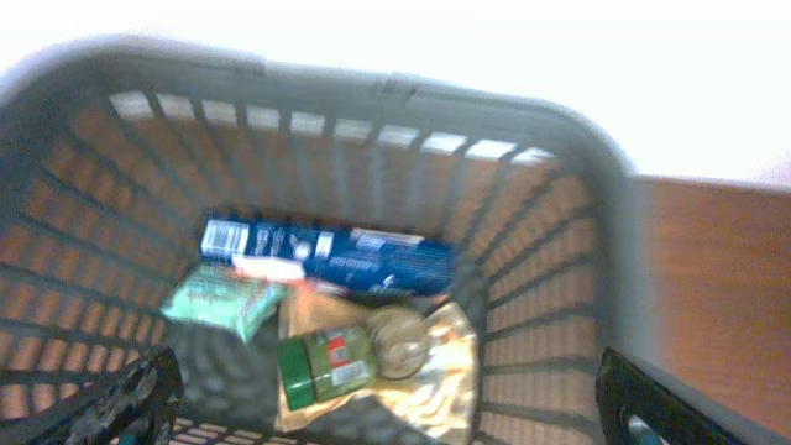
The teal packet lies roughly 15 inches from the fingertips.
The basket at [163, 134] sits 14 inches from the gripper's fingertips.
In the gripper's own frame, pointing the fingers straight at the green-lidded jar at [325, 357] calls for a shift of 3 inches to the left and 8 inches down.
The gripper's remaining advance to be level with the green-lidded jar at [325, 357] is 9 inches.
